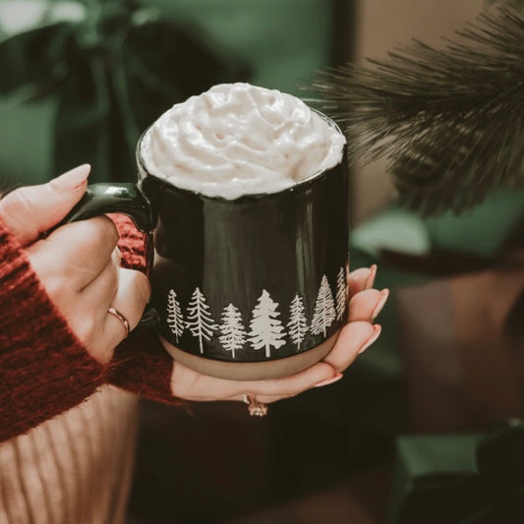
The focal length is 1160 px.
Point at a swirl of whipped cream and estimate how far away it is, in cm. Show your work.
Position in the image: (241, 142)
Edge pixels: (141, 145), (343, 138)
Apparent size = sqrt((343 - 141)^2 + (145 - 138)^2) = 202 px
True size: about 8.4 cm
Depth = focal length * true size / apparent size = 1160 * 8.4 / 202 = 48.2 cm
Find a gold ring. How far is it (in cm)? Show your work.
Position in the image: (120, 319)
Edge pixels: (111, 307), (129, 331)
Apparent size = sqrt((129 - 111)^2 + (331 - 307)^2) = 30 px
True size: about 1.4 cm
Depth = focal length * true size / apparent size = 1160 * 1.4 / 30 = 54.1 cm
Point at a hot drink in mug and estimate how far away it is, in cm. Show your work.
Position in the image: (240, 231)
Edge pixels: (219, 87), (263, 376)
Apparent size = sqrt((263 - 219)^2 + (376 - 87)^2) = 292 px
True size: about 12.3 cm
Depth = focal length * true size / apparent size = 1160 * 12.3 / 292 = 48.9 cm
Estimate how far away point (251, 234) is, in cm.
47.3
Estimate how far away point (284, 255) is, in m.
0.48
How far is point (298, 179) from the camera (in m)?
0.48
